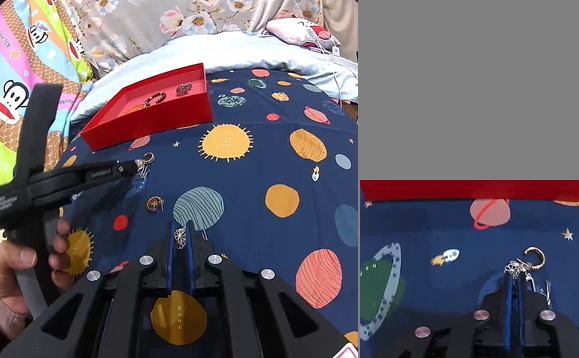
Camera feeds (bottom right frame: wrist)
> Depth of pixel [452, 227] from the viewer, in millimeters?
150 mm
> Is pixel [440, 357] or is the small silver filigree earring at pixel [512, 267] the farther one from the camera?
the small silver filigree earring at pixel [512, 267]
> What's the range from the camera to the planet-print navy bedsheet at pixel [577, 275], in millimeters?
134 mm
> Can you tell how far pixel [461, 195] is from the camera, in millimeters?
155 mm
